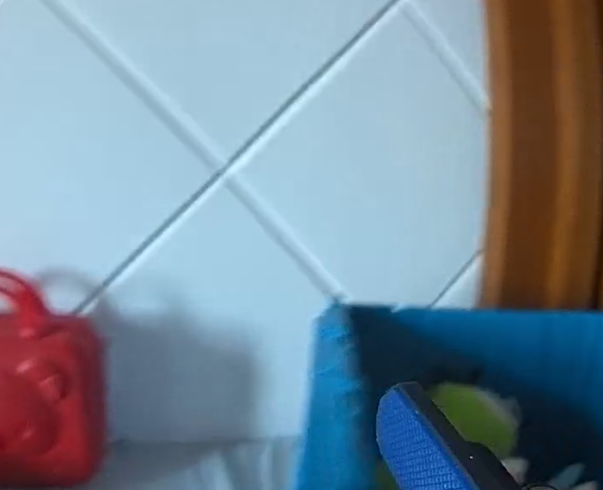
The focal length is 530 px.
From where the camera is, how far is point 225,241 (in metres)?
0.77

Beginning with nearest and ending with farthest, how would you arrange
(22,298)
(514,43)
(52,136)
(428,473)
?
(428,473) < (22,298) < (52,136) < (514,43)

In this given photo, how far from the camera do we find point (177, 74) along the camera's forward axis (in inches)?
27.94

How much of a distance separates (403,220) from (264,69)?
32.2 cm

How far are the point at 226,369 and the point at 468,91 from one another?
611 millimetres

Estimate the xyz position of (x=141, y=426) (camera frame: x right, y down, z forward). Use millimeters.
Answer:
(-240, 288, 772)

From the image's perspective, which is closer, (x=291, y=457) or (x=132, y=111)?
(x=132, y=111)

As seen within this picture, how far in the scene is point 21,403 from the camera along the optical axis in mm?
552

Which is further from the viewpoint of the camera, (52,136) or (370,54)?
(370,54)

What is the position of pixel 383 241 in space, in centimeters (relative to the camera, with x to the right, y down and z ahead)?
(13.3, -0.5, 84.8)

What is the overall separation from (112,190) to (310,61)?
352 mm

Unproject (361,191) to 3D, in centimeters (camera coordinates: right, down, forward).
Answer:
(9.5, -8.1, 82.3)

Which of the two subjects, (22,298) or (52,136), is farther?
(52,136)

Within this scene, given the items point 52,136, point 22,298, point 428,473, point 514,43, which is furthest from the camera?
point 514,43

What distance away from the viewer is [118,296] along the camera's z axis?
0.73 metres

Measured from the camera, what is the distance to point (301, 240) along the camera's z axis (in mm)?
804

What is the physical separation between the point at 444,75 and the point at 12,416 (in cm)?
82.2

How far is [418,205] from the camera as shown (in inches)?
33.82

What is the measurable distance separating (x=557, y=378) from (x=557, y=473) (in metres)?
0.13

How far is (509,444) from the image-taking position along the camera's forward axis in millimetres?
529

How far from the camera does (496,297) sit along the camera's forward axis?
0.81 meters

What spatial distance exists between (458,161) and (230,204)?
39.8 cm

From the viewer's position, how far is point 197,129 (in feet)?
2.40
